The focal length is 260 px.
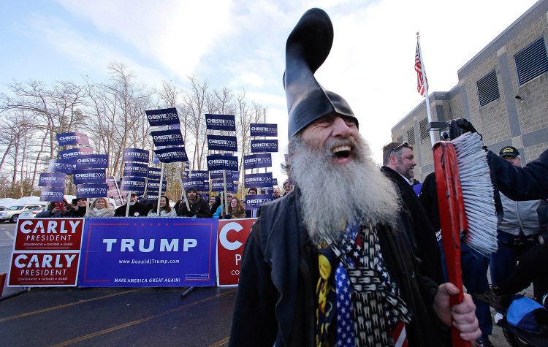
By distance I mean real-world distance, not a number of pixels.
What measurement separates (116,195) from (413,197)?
590 inches

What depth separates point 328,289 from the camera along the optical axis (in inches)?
40.8

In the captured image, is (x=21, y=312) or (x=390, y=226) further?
(x=21, y=312)

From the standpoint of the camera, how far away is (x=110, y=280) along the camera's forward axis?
5309 millimetres

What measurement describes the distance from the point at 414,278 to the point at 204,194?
708 inches

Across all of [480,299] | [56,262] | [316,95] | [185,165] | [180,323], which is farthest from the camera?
[185,165]

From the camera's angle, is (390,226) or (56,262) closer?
(390,226)

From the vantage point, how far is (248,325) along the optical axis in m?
1.11

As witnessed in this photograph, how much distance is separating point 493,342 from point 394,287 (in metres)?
3.27

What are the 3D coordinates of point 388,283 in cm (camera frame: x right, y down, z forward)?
(46, 44, 104)

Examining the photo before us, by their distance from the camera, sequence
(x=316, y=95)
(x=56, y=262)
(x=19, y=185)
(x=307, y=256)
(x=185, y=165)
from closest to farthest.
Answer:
1. (x=307, y=256)
2. (x=316, y=95)
3. (x=56, y=262)
4. (x=185, y=165)
5. (x=19, y=185)

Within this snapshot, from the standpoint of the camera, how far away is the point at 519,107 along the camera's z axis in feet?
39.1

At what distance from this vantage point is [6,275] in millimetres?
5254

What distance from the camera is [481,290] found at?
3.04 meters

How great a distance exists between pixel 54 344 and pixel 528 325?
5231 mm

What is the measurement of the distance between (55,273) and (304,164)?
648 centimetres

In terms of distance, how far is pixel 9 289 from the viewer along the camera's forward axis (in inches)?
209

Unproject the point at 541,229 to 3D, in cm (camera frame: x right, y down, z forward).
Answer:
(300, 62, 291)

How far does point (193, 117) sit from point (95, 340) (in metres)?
26.8

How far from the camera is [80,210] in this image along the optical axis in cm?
748

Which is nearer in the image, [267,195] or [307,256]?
[307,256]

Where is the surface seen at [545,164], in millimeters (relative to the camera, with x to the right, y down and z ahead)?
(1933, -68, 1853)

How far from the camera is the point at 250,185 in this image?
24.4ft
